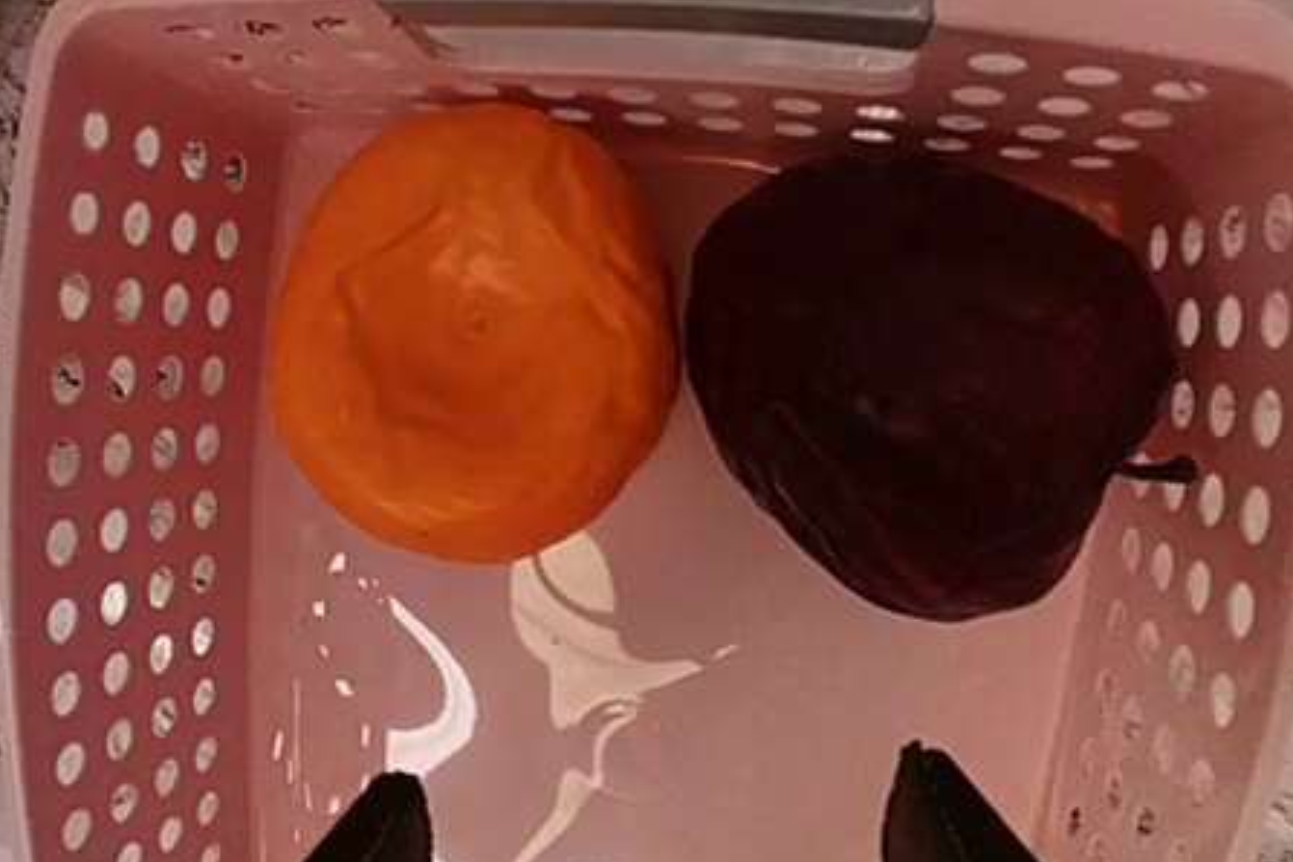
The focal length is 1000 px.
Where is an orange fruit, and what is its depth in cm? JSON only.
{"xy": [475, 342], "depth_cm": 16.2}
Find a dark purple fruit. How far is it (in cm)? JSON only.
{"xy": [932, 357], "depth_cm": 14.0}
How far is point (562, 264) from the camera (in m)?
0.164
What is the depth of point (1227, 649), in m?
0.130
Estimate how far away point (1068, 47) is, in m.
0.125
